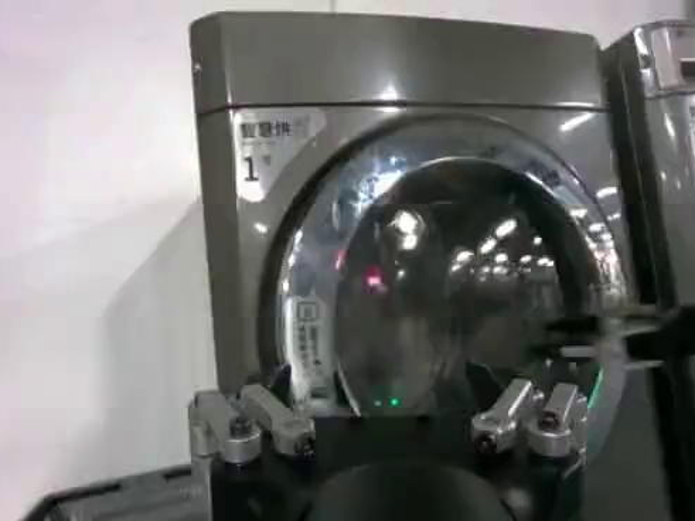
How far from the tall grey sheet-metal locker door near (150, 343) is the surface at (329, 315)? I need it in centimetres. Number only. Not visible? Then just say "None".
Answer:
None
camera to the surface at (320, 302) distance pls
I need it in centimetres. Number only.
Answer:
58.3
distance camera the door near (333, 241)
I need it in centimetres. Number only. Not visible? Then just say "None".
Answer:
61.1
